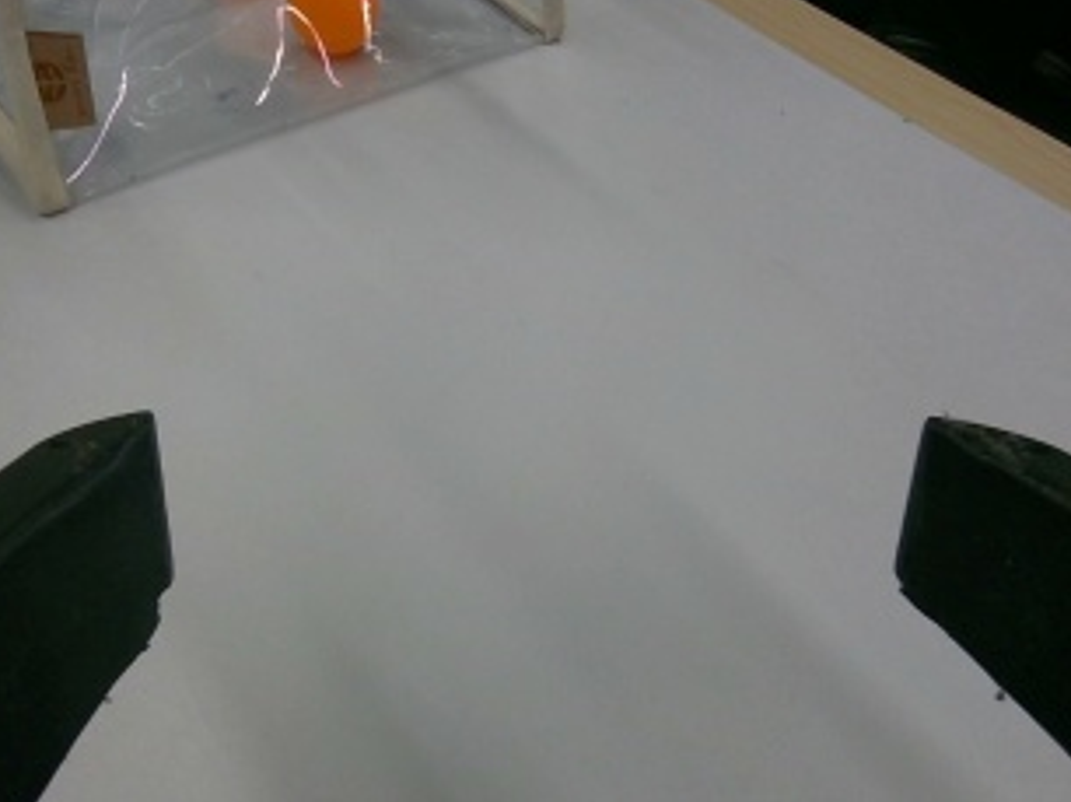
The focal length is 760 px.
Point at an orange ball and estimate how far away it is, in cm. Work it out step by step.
Pixel: (348, 12)
Edges: (292, 15), (376, 15)
Apparent span = 376 − 292 = 84 px
Actual span ≈ 3.8 cm
Distance from the camera = focal length × actual span ÷ apparent span = 760 × 3.8 ÷ 84 = 34.4 cm
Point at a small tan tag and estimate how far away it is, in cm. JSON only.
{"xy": [57, 54], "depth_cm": 25.2}
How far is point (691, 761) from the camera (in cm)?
17.6
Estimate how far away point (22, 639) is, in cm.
6.1
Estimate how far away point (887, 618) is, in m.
0.20
